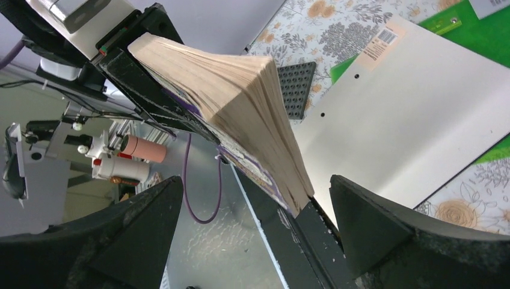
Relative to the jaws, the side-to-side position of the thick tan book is 1.8 centimetres left.
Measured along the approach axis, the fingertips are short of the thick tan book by 3.7 centimetres.
